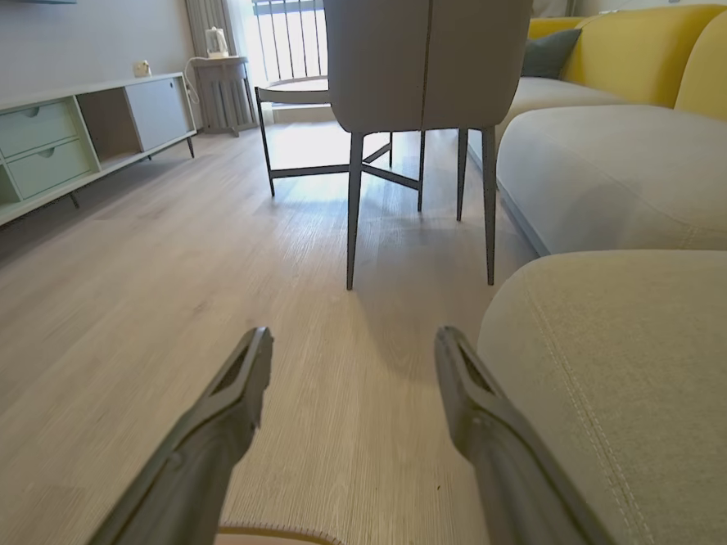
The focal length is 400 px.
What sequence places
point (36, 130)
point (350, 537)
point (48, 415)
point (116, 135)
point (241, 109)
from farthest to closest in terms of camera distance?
1. point (241, 109)
2. point (116, 135)
3. point (36, 130)
4. point (48, 415)
5. point (350, 537)

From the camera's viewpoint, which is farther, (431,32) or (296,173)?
(296,173)

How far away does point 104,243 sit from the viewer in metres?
1.529

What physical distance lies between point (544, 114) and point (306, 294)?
97.9 centimetres

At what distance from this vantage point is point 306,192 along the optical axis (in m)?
1.903

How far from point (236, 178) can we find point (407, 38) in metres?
1.624

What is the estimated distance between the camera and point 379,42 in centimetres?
80.9

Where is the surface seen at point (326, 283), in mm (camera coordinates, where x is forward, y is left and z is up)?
(1154, 109, -32)

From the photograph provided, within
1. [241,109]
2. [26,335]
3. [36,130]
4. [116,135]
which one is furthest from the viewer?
[241,109]

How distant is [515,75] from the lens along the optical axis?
87.6cm

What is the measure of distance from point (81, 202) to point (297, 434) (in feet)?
6.676

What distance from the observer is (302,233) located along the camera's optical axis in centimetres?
148.1

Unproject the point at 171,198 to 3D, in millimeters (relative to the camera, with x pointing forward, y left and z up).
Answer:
(1990, 972, 375)

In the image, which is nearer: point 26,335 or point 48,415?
point 48,415

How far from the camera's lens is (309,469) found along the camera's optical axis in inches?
25.24

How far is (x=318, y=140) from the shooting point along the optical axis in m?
3.026

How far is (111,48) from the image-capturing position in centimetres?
255.2

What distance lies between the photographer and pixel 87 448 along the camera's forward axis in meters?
0.697

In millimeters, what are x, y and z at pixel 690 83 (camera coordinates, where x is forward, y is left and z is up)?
(1483, -1205, 697)

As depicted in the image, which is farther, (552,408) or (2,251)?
(2,251)

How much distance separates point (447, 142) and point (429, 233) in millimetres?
1303

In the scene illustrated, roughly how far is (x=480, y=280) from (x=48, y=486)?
103.4cm

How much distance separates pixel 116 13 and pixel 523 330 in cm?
338.5
